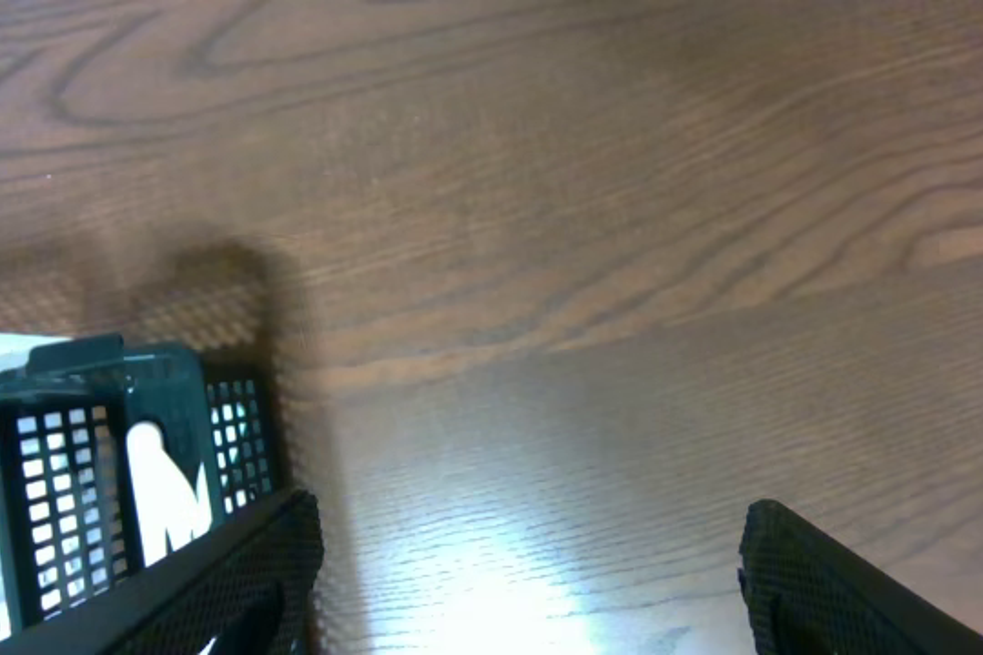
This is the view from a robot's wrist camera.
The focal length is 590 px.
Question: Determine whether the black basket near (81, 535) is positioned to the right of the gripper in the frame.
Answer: no

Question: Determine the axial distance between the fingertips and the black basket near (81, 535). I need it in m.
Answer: 0.196 m ahead.

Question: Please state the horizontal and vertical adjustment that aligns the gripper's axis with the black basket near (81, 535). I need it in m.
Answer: Move 0.271 m to the left and 0.192 m down.

